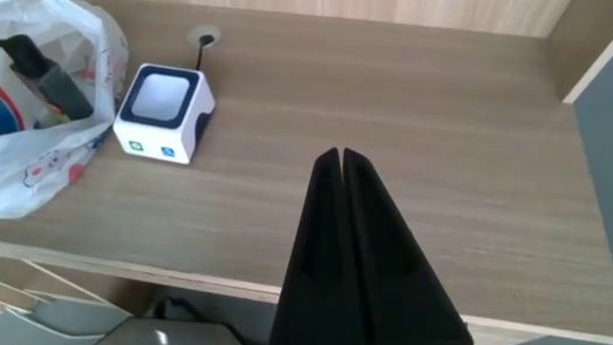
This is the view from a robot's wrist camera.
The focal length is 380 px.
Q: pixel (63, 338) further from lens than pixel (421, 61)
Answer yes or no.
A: Yes
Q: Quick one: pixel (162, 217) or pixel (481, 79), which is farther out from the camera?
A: Pixel (481, 79)
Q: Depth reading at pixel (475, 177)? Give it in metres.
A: About 0.519 meters
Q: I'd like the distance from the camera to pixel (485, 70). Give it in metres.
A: About 0.616 meters
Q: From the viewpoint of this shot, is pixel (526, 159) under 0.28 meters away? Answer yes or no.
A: No
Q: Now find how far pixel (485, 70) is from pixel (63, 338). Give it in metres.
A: About 1.218 meters
